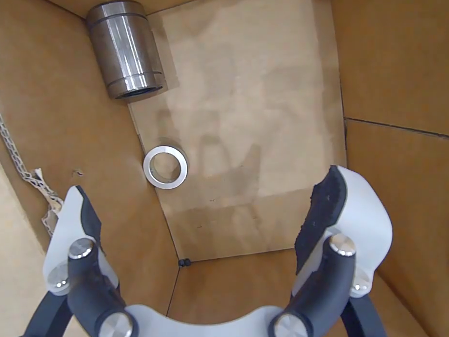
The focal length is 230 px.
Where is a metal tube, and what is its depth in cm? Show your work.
Pixel: (125, 49)
Endpoints: (96, 59), (155, 40)
Size in pixels = √((155 - 96)² + (59 - 40)²) = 62 px
Physical size ≈ 5.3 cm
Depth = focal length · physical size / size in pixels = 230 · 5.3 / 62 = 19.7 cm
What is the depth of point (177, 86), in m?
0.233
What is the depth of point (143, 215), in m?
0.230
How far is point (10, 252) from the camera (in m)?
0.119
